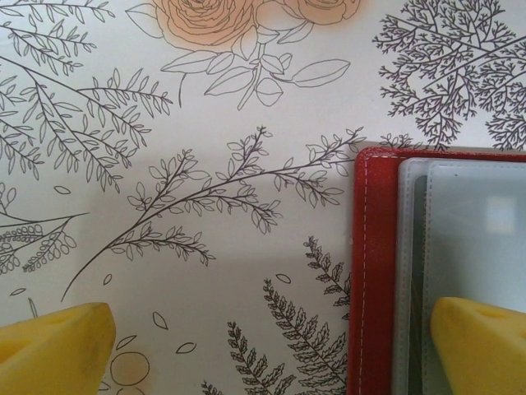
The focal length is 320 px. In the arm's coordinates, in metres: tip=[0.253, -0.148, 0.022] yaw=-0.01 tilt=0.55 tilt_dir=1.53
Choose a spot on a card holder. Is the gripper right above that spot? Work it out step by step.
Card holder: pixel (475, 202)
Where the gripper would land: (271, 306)
Error right in the image ≈ 0.065 m
Error up in the image ≈ 0.033 m
Image right, in the arm's axes = (cos(yaw), sin(yaw)) = (cos(-0.01), sin(-0.01)) = (1.000, -0.010)
Image up, in the arm's axes = (-sin(yaw), cos(yaw)) = (0.010, 1.000)
Move = error right * image right + error up * image up = 0.065 * (1.000, -0.010) + 0.033 * (0.010, 1.000) = (0.065, 0.032) m
New position = tip + move = (0.253, -0.148) + (0.065, 0.032) = (0.318, -0.116) m
Distance to move = sqrt(0.065^2 + 0.032^2) = 0.072 m
Lined up (within 0.02 m)? 0.072 >= 0.02, so no
